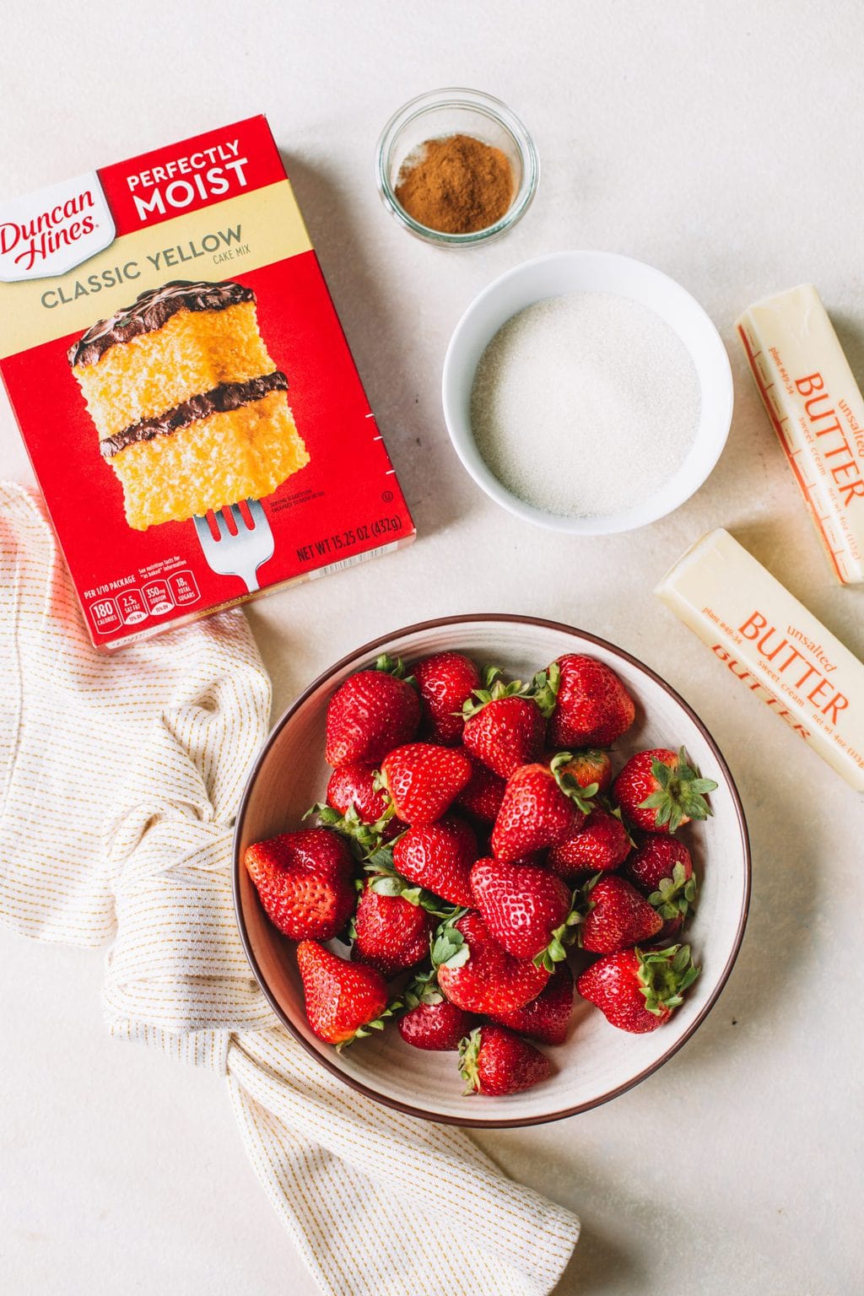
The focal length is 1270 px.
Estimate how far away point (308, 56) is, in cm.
58.3
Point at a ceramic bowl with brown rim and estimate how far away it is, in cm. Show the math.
Pixel: (588, 1030)
Endpoints: (309, 688), (666, 1058)
Size in pixels = √((666 - 309)² + (1058 - 688)²) = 514 px
Physical size ≈ 21.2 cm
Distance = focal length · physical size / size in pixels = 1270 · 21.2 / 514 = 52.4 cm
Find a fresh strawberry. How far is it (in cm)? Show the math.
Pixel: (639, 985)
Endpoints: (583, 998), (699, 971)
Size in pixels = √((699 - 583)² + (998 - 971)²) = 119 px
Physical size ≈ 4.7 cm
Distance = focal length · physical size / size in pixels = 1270 · 4.7 / 119 = 50.2 cm
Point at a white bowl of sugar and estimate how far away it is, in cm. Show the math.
Pixel: (587, 391)
Endpoints: (455, 335), (719, 451)
Size in pixels = √((719 - 455)² + (451 - 335)²) = 288 px
Physical size ≈ 12.4 cm
Distance = focal length · physical size / size in pixels = 1270 · 12.4 / 288 = 54.7 cm
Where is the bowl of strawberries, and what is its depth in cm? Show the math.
Pixel: (491, 871)
Endpoints: (239, 812), (740, 930)
Size in pixels = √((740 - 239)² + (930 - 812)²) = 515 px
Physical size ≈ 20.9 cm
Distance = focal length · physical size / size in pixels = 1270 · 20.9 / 515 = 51.5 cm
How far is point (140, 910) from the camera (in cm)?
54.6
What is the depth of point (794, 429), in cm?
55.4
